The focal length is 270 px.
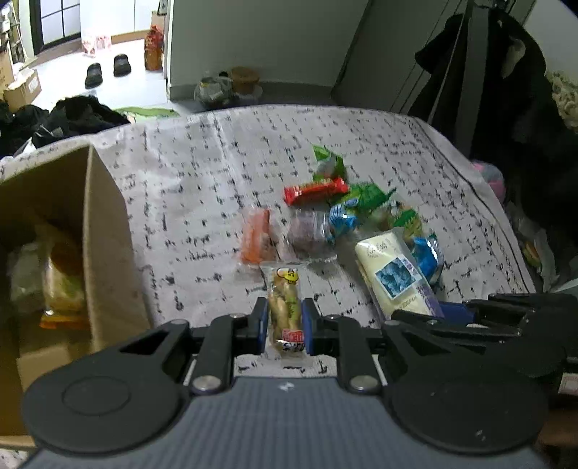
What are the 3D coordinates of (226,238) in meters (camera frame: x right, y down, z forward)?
(-0.058, -0.003, 0.261)

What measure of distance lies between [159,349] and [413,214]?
304 mm

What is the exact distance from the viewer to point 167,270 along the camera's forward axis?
22.7cm

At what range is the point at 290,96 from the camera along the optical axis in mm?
1282

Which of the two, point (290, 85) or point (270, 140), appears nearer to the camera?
point (270, 140)

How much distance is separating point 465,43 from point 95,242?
0.652m

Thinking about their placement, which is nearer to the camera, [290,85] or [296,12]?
[296,12]

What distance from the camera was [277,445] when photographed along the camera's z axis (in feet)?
0.132

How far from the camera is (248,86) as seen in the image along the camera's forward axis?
42.54 inches

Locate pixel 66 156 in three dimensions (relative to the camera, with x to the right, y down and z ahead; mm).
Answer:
(-175, -68, 154)

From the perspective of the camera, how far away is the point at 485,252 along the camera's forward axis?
1.057ft

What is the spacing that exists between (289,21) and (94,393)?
1.408 m

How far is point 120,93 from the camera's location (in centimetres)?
106.4

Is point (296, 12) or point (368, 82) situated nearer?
point (296, 12)

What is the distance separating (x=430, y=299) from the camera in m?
0.191

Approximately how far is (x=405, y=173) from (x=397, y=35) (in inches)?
40.21

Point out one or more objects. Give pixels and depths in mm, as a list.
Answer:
- open cardboard box (105,231): 152 mm
- small yellow snack packet (285,307): 146 mm
- red bar (316,190): 288 mm

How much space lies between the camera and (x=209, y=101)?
3.387 feet
